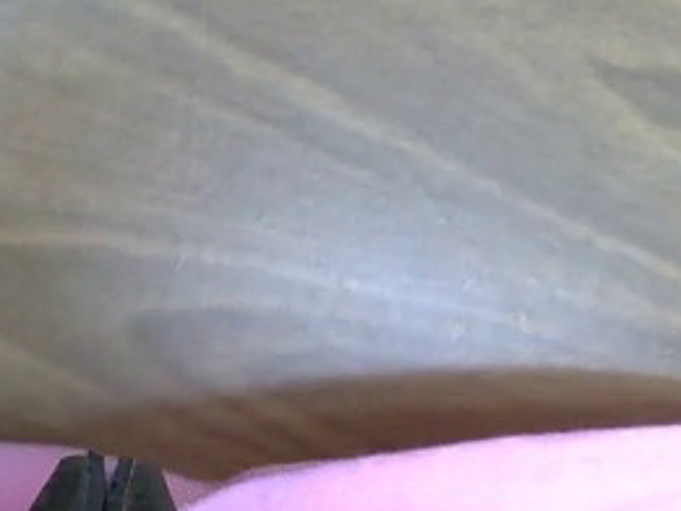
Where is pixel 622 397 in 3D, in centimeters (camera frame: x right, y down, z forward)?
(5.7, 3.0, 22.2)

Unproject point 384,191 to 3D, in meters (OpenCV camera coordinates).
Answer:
(0.008, -0.012, 0.198)

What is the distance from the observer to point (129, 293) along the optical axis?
0.180m

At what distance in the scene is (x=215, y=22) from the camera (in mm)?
183

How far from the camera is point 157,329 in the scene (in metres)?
0.183

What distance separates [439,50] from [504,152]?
0.023 m

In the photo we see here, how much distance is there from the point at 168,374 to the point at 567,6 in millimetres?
102

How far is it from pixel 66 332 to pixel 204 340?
0.026 metres

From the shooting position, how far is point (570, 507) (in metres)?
0.219

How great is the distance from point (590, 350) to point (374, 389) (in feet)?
0.155

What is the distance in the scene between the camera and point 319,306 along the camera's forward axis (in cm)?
19.5

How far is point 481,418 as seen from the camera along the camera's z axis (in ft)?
0.689

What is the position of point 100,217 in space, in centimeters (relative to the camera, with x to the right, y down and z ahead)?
(-4.2, -0.7, 17.7)

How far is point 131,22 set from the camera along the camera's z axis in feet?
0.580

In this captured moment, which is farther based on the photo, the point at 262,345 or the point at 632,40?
the point at 632,40

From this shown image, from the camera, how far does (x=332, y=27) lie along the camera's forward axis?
0.627ft

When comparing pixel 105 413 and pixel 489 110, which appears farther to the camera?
pixel 489 110

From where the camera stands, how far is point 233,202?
0.611 feet

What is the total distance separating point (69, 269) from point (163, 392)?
0.094 feet

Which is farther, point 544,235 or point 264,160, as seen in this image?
point 544,235

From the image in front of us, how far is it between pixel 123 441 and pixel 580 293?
9.6 centimetres
